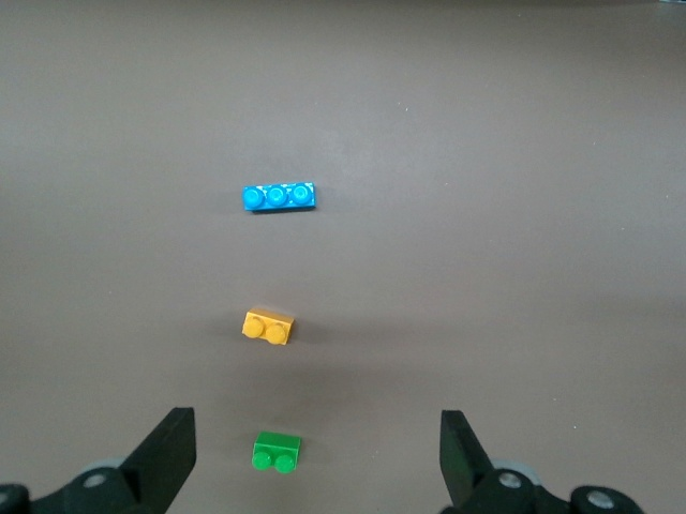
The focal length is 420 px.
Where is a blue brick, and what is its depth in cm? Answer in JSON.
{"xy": [270, 197], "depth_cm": 54.3}
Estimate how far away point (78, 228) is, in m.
0.59
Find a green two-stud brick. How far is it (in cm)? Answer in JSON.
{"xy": [277, 450], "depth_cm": 58.0}
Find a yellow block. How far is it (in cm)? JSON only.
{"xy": [268, 326], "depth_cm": 56.4}
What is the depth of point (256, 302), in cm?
60.3
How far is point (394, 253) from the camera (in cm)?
60.0
